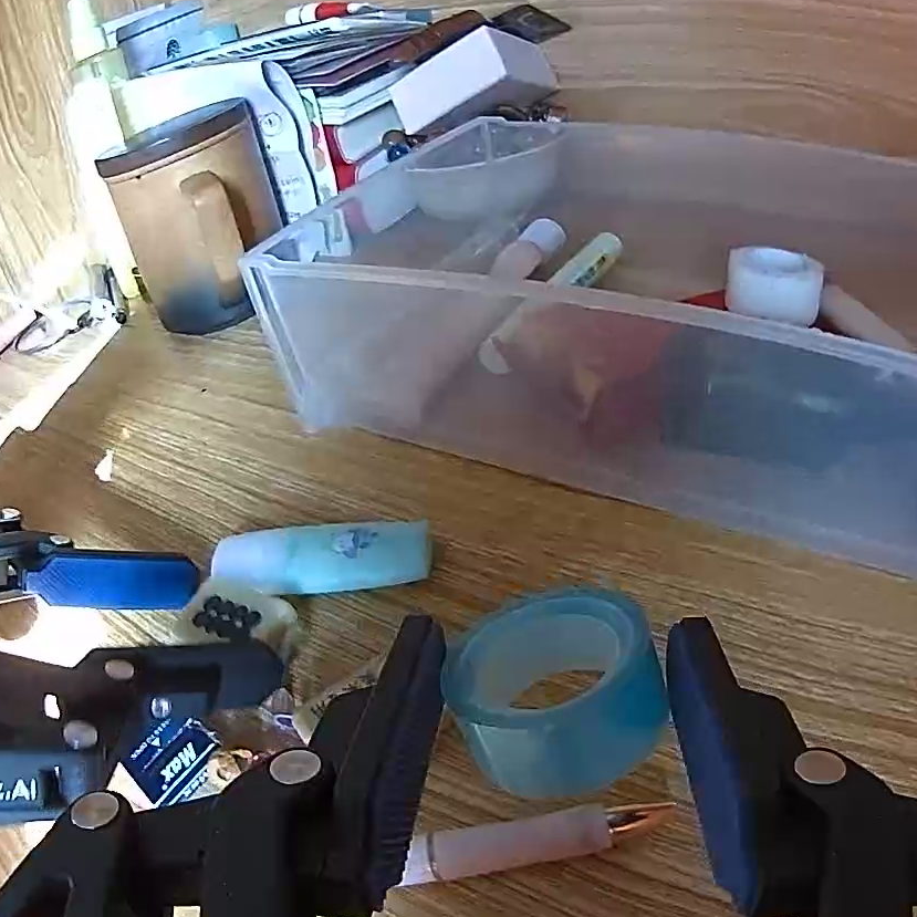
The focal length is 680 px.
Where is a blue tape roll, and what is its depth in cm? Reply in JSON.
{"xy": [560, 751], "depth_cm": 10.4}
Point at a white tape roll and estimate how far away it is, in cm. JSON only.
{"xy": [769, 282], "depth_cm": 25.5}
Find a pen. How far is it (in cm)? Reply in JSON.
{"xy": [577, 831], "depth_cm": 13.3}
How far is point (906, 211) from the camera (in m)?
0.246
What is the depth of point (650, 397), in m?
0.180
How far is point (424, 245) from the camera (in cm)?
29.7
